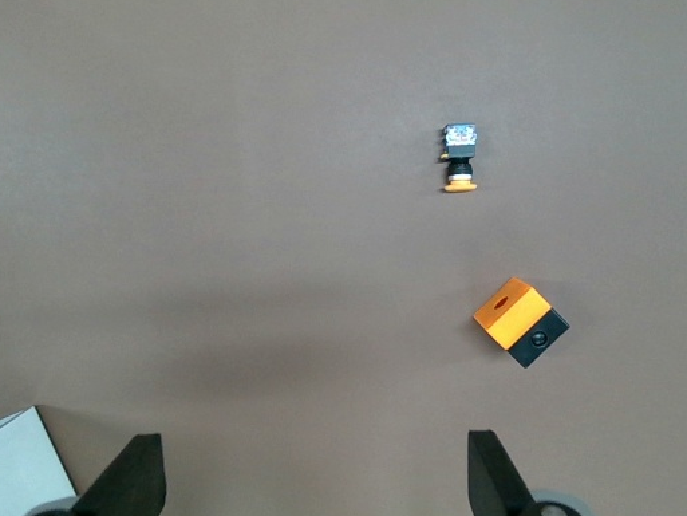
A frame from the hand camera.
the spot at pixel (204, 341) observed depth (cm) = 67.5
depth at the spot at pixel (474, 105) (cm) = 62.4
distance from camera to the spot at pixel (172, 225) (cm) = 65.7
